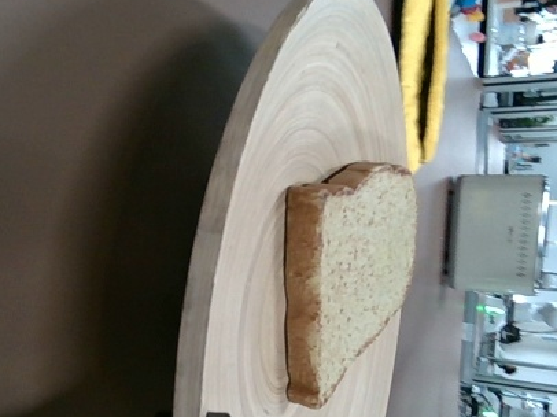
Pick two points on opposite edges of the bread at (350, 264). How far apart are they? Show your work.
True span ≈ 11.1 cm
Edges: (350, 165), (350, 364)
Span in pixels = 364 - 165 = 199 px
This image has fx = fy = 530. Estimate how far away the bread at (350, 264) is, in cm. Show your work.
Distance from the camera = focal length * true span / span in pixels = 530 * 11.1 / 199 = 29.6 cm
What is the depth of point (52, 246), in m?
0.17
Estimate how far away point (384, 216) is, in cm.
31.0
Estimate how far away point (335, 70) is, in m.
0.26
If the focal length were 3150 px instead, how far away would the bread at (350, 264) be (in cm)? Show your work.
Distance from the camera = focal length * true span / span in pixels = 3150 * 11.1 / 199 = 175.7 cm
